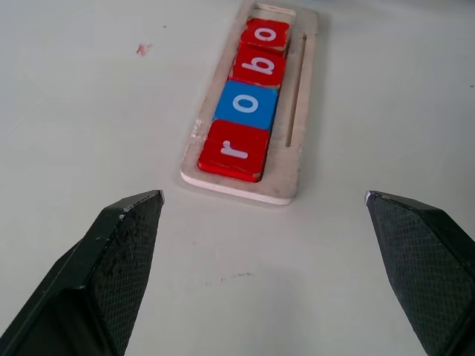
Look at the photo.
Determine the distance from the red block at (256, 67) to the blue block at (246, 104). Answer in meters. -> approx 0.031 m
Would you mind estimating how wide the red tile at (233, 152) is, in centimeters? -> My estimate is 3.0 cm.
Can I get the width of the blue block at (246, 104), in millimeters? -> I'd put it at 30 mm.
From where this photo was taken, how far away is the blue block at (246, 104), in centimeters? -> Close to 16.0 cm.
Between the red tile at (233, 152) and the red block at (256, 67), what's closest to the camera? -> The nearer one is the red tile.
